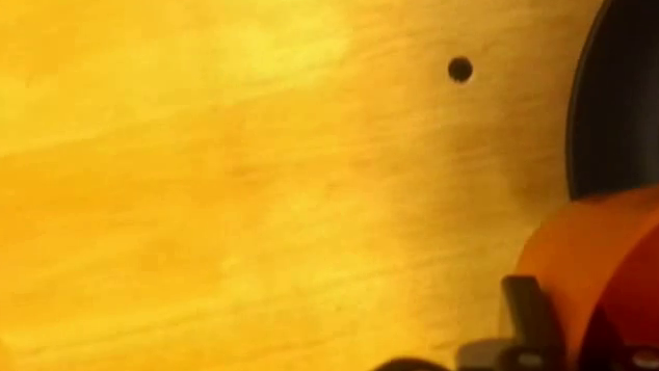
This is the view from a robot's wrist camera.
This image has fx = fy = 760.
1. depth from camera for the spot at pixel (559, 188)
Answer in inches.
About 12.0 inches.
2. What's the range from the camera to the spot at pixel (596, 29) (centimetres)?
About 22.8 centimetres.
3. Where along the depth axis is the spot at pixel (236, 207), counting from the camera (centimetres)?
About 33.9 centimetres.
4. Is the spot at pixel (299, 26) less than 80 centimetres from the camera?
Yes.
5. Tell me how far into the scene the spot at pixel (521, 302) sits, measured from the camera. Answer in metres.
About 0.148 metres.
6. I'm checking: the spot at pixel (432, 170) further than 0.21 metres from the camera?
Yes.
